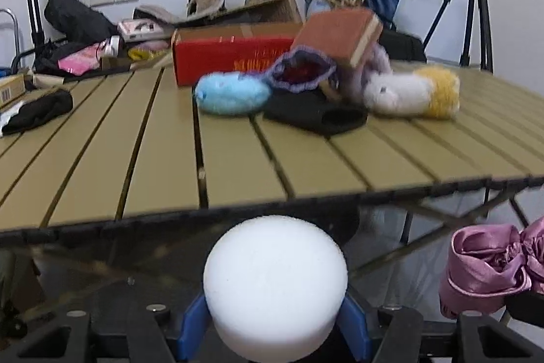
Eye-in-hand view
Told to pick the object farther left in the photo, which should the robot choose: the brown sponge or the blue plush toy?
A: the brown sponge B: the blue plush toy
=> B
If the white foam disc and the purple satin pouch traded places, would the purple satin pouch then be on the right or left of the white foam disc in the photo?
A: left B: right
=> A
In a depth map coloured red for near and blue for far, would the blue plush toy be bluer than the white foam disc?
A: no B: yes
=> B
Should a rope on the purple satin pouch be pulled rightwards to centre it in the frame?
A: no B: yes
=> A
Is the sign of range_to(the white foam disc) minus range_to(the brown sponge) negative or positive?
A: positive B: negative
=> B
